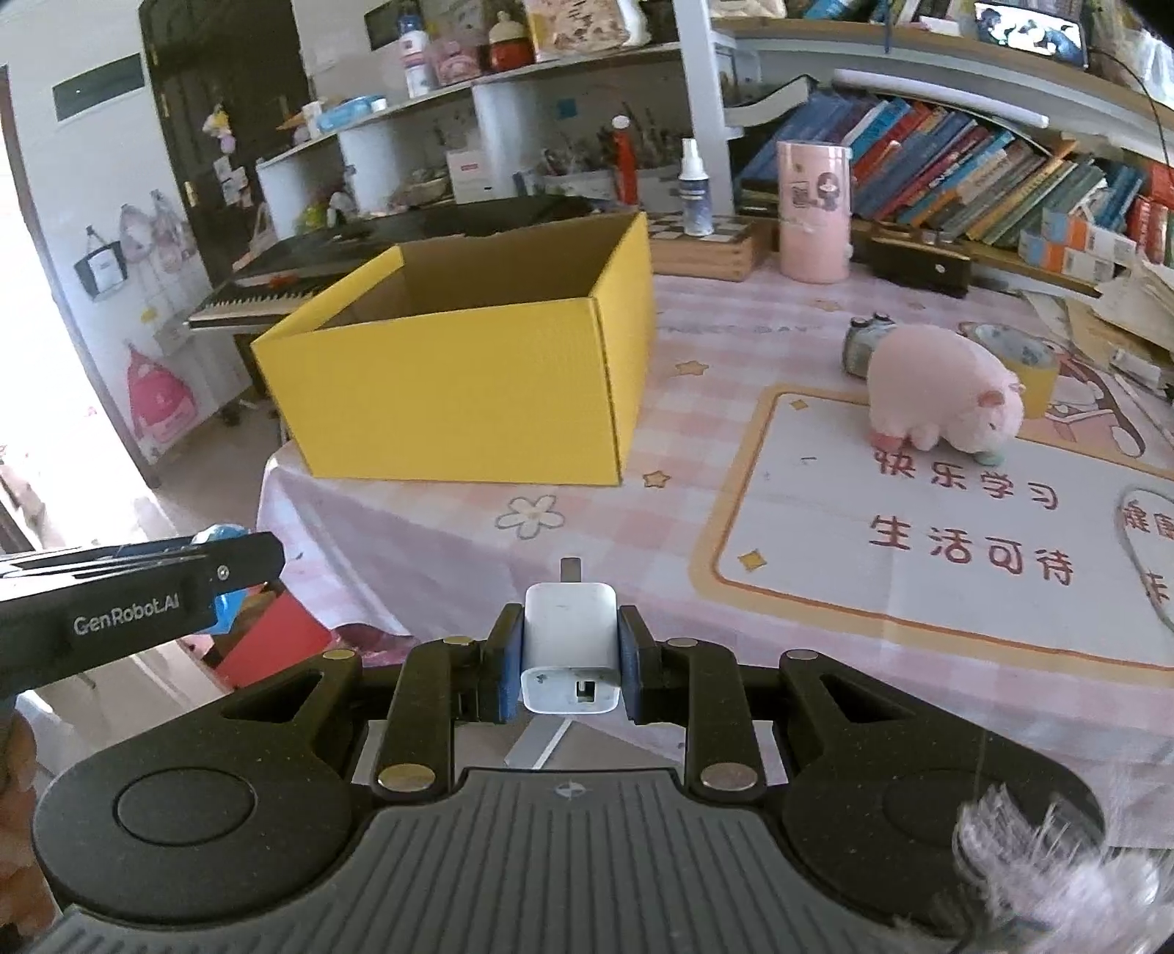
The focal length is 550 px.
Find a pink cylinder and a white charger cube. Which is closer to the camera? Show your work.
Pink cylinder: at (813, 170), depth ≈ 46.6 cm
White charger cube: at (572, 624), depth ≈ 13.0 cm
Depths: 13.0 < 46.6
Answer: white charger cube
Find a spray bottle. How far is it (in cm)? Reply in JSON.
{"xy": [695, 183], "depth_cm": 53.4}
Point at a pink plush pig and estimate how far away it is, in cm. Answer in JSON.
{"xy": [935, 385], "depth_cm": 26.4}
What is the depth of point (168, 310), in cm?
188.7
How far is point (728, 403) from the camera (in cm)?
37.8
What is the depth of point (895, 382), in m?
0.286
